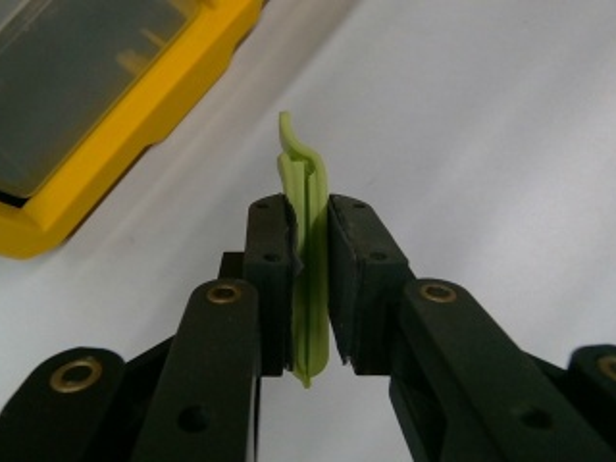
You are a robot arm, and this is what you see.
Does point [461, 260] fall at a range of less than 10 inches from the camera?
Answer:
yes
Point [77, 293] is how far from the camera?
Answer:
7.1 inches
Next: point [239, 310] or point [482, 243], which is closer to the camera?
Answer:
point [239, 310]
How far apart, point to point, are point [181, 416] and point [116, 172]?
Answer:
6.1 inches
